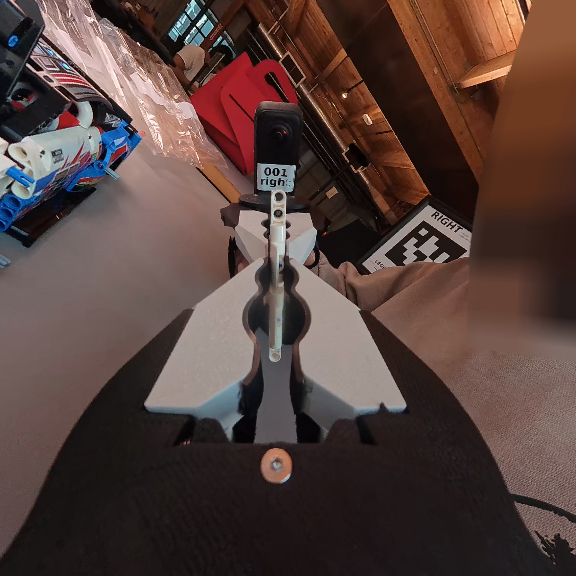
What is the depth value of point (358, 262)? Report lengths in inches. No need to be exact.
I'd estimate 34 in.
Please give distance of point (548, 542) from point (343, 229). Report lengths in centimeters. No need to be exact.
It's about 152 cm.
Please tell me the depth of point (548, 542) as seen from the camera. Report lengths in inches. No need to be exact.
Maybe 7 in.
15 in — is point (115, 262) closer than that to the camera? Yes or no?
Yes.
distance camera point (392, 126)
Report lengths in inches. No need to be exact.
Depth: 154 in.
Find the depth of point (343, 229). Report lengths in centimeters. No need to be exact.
It's about 159 cm away.
